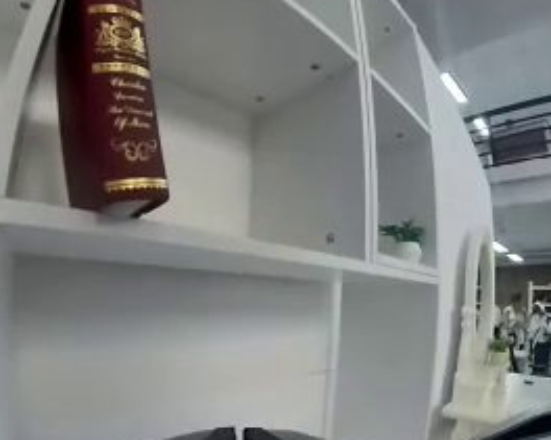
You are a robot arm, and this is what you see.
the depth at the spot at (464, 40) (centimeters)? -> approx. 358.3 cm
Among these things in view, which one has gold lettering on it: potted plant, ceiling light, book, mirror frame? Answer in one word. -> Book
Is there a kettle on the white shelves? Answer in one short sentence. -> No, there is no kettle on the shelves.
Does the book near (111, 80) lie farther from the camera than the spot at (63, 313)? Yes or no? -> no
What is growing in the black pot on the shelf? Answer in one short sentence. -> The pot on the shelf is white, not black, and it holds a small green plant.
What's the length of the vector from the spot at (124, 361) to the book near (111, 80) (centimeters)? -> approx. 41.2 cm
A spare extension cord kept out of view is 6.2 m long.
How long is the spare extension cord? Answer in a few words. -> 6.2 m long
